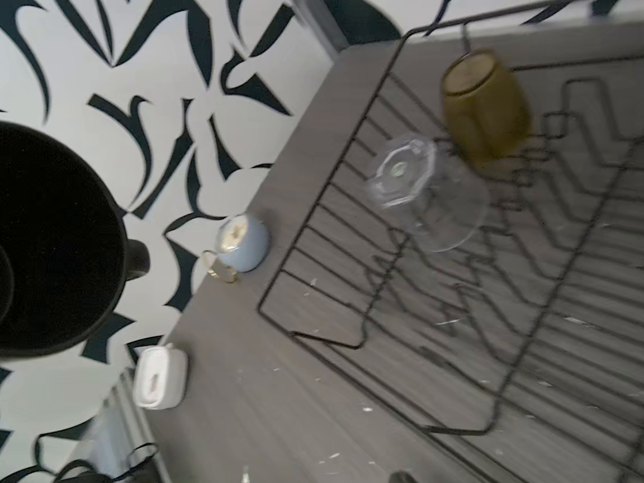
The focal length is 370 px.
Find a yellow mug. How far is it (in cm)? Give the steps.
Location: (484, 103)
Edges: (461, 58), (505, 155)
Span in pixels = √((505 - 461)² + (155 - 58)²) = 107 px
Real span ≈ 9.6 cm
Depth = focal length · real span / span in pixels = 370 · 9.6 / 107 = 33.2 cm
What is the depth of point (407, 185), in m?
0.325
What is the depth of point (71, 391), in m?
0.725
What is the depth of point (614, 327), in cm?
28.4
